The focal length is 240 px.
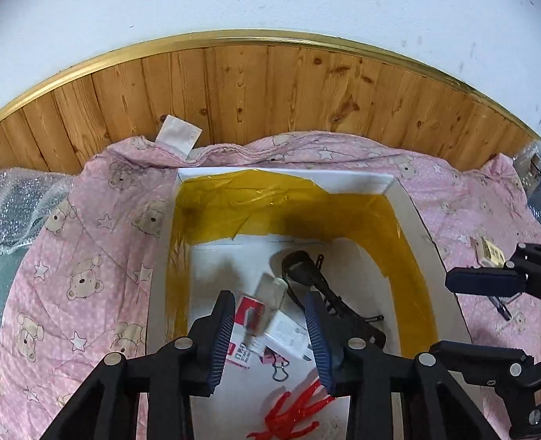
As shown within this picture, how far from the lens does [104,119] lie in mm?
309

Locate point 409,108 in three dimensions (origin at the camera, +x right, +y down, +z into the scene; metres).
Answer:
(0.261, -0.215, 0.366)

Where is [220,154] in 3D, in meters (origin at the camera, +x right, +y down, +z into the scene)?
(-0.080, -0.106, 0.372)

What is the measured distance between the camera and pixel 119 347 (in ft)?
0.65

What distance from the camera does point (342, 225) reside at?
291 mm

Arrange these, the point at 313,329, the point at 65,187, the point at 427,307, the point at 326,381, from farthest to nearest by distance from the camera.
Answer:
the point at 65,187 > the point at 427,307 > the point at 313,329 > the point at 326,381

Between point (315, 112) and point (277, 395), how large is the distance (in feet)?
1.31

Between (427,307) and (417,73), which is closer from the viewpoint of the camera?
(427,307)

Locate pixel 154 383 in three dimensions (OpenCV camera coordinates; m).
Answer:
(-0.035, 0.048, 0.054)

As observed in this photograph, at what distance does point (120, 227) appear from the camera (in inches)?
11.68

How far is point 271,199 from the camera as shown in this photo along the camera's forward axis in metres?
0.24

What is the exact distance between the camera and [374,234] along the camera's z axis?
0.27 meters

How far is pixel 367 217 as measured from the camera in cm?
27.6

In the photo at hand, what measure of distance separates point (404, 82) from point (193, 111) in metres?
0.36

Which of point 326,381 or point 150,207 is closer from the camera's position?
point 326,381

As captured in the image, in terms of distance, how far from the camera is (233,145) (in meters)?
0.36

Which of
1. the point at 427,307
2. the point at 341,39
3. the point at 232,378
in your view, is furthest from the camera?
the point at 341,39

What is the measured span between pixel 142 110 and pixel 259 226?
0.27m

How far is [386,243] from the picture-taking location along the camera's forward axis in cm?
24.7

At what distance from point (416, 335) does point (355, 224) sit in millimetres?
154

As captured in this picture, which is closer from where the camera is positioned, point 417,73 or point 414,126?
point 417,73

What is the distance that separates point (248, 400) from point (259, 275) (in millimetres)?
141

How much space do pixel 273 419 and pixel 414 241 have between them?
8.45 inches
